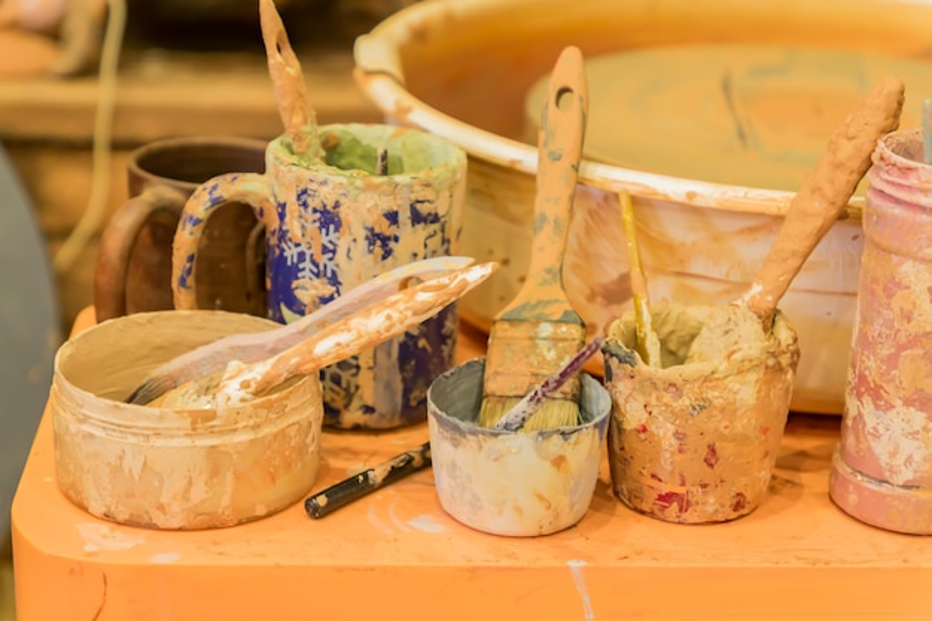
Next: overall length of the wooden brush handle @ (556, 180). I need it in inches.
approx. 4.4 inches
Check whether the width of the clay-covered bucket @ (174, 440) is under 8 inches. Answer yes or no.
yes
